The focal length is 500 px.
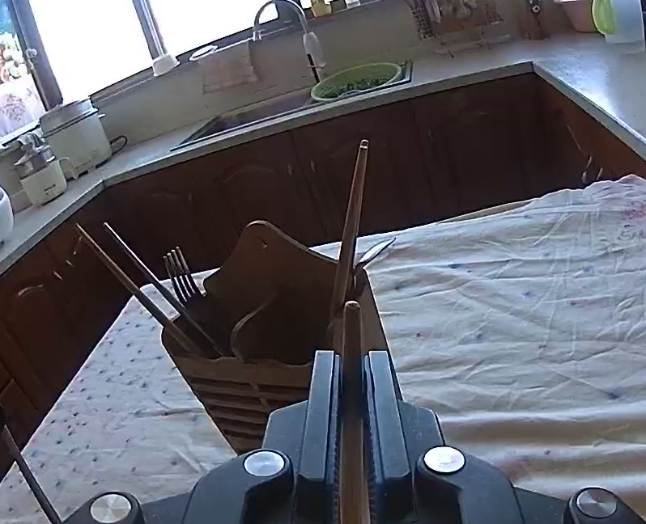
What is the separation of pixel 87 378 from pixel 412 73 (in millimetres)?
1246

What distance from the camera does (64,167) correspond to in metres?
1.74

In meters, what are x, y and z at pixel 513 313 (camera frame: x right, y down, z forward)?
(0.182, 0.051, 0.454)

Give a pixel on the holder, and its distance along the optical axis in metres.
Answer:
(253, 378), 0.336 metres

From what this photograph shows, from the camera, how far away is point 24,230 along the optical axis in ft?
4.43

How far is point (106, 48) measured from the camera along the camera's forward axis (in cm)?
210.2

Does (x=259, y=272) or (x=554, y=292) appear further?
(x=554, y=292)

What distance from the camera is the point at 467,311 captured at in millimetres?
480

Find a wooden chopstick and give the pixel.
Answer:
[353, 491]

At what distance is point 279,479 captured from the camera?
7.4 cm

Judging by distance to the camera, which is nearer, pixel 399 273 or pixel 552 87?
pixel 399 273

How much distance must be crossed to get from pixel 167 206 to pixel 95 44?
1.17 m

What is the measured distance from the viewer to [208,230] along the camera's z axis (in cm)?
162.4

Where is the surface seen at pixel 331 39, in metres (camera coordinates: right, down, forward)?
(0.026, -0.830, 1.732)

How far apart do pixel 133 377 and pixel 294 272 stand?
33.1 centimetres

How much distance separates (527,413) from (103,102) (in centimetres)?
225.6

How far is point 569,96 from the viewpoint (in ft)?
2.91

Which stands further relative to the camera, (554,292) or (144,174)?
(144,174)

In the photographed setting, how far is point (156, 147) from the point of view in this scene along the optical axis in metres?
1.77
